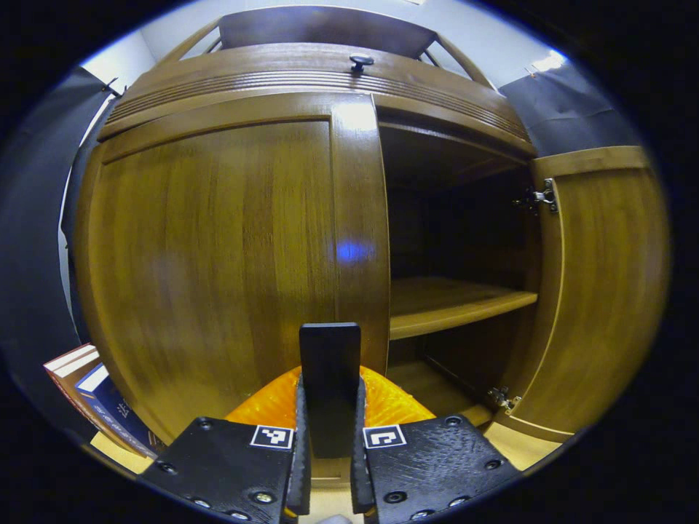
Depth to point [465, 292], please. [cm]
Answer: around 30.0 centimeters
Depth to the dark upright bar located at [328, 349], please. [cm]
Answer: around 10.1 centimeters
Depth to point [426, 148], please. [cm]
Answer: around 23.1 centimeters
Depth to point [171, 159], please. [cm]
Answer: around 11.2 centimeters
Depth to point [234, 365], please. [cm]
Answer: around 13.0 centimeters
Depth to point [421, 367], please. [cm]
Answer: around 51.2 centimeters
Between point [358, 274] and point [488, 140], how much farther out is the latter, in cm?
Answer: around 6.9 centimeters
